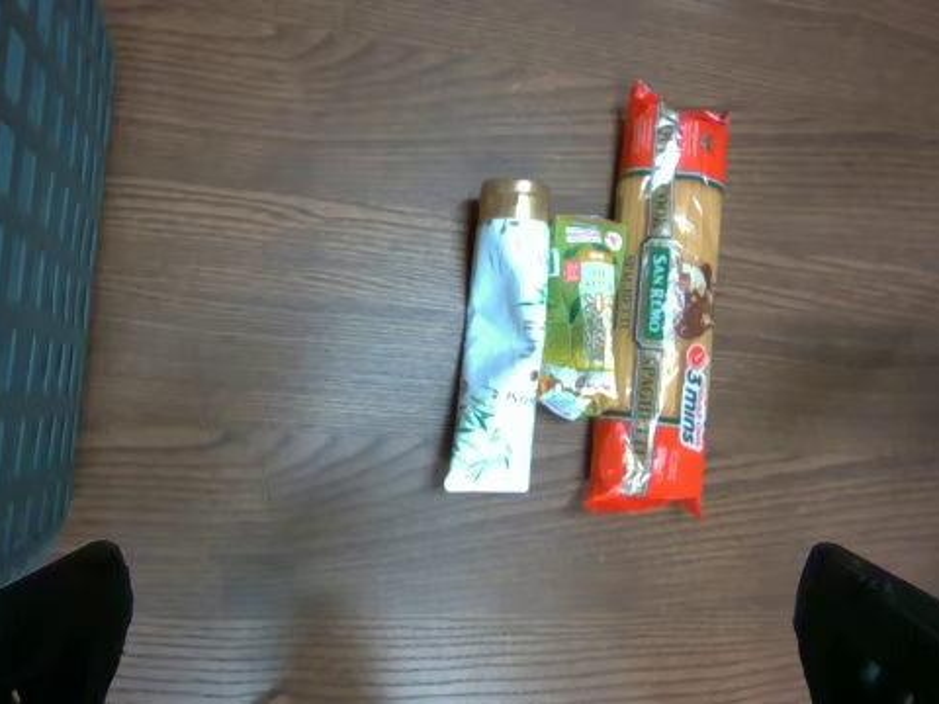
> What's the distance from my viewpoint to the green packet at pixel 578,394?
42.8 centimeters
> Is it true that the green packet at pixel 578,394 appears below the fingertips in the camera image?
no
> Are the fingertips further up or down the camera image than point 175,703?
up
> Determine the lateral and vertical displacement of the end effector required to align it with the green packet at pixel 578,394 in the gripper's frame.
8.4 centimeters right and 14.1 centimeters down
